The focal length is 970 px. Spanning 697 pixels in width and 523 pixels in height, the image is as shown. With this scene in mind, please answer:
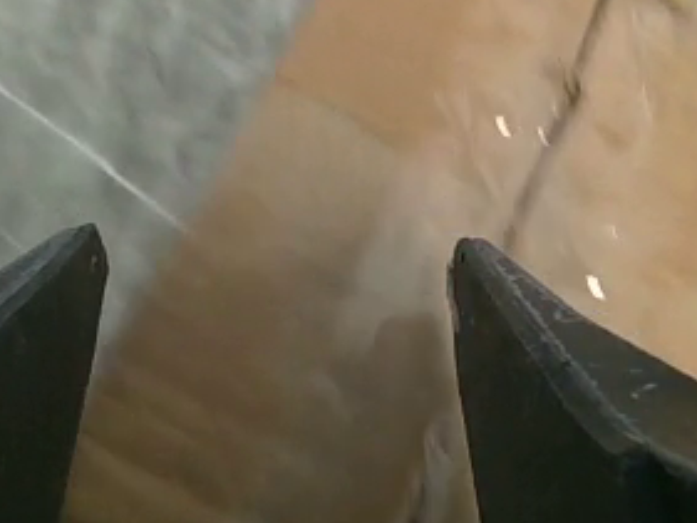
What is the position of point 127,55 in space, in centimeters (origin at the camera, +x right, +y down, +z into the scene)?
(-9.2, -8.6, 39.5)

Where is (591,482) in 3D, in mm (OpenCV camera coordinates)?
(19, 17, 80)

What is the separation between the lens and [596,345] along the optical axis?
102mm

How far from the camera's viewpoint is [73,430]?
137 millimetres

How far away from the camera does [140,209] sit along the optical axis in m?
0.38

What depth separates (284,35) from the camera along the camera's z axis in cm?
42.0

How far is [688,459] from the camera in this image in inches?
2.81

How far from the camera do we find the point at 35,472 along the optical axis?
0.12 m

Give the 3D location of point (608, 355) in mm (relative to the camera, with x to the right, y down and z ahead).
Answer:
(26, 9, 99)

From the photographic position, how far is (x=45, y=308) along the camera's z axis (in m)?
0.12

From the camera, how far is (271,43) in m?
0.42

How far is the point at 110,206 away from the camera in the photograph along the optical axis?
1.235 ft
